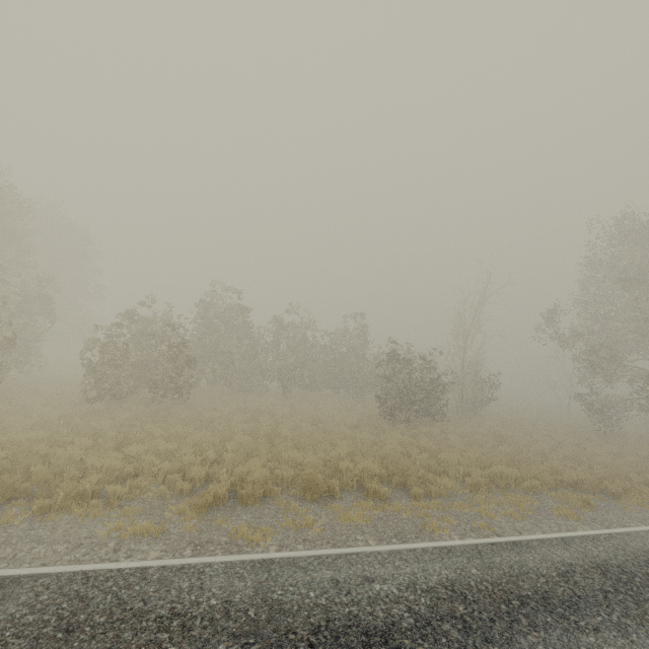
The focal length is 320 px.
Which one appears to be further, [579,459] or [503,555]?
[579,459]

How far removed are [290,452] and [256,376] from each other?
13.7 meters

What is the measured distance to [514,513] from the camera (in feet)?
27.5

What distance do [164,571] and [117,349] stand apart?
12.6 metres

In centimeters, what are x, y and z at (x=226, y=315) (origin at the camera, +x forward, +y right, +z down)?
(2262, -682, -60)

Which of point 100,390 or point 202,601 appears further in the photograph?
point 100,390

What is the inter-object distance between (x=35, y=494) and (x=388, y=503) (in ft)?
26.2

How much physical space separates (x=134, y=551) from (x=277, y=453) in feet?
18.0

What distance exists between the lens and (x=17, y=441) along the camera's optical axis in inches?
358

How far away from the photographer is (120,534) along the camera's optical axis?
583 cm

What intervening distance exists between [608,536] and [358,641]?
722 centimetres

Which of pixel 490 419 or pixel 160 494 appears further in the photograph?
pixel 490 419

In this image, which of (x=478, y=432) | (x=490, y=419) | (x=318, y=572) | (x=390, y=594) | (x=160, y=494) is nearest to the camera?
(x=390, y=594)

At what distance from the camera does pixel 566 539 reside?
714 cm

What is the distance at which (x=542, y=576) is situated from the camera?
5.64m

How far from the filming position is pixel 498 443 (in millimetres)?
15477

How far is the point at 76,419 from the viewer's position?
11.5m

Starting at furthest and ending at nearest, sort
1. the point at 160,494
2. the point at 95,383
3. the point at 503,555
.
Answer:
the point at 95,383 > the point at 160,494 > the point at 503,555

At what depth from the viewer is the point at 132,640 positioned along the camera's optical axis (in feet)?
11.9

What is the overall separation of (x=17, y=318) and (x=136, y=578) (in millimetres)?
18066

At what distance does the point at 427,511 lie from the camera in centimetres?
818

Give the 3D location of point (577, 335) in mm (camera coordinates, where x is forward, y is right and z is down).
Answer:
(20312, 15837, 667)

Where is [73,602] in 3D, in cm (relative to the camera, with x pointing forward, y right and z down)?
(408, -316, 350)
